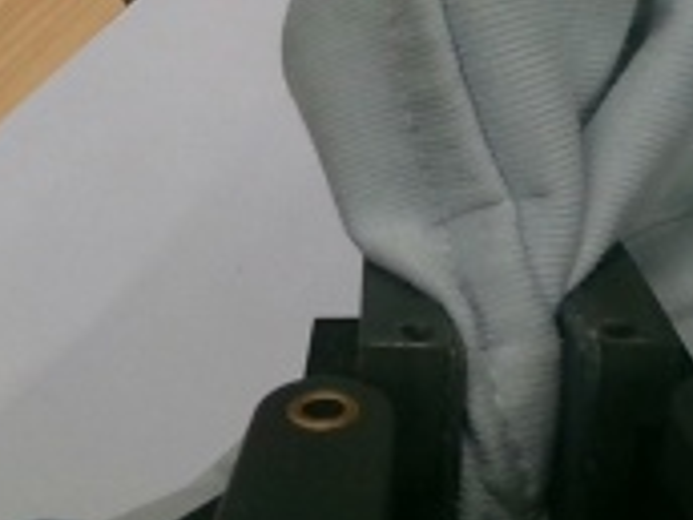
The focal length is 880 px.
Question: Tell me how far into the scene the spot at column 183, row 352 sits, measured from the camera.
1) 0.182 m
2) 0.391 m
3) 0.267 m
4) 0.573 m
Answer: 2)

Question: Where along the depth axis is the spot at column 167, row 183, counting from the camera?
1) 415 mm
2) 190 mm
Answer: 1)

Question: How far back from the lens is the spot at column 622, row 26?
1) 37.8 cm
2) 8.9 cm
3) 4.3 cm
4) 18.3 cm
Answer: 2)

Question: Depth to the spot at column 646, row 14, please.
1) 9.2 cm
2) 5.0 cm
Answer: 1)

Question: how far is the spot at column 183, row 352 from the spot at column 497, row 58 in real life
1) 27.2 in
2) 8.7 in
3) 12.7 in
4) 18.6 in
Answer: 3)

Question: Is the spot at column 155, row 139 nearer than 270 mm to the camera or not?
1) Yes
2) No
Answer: 2)

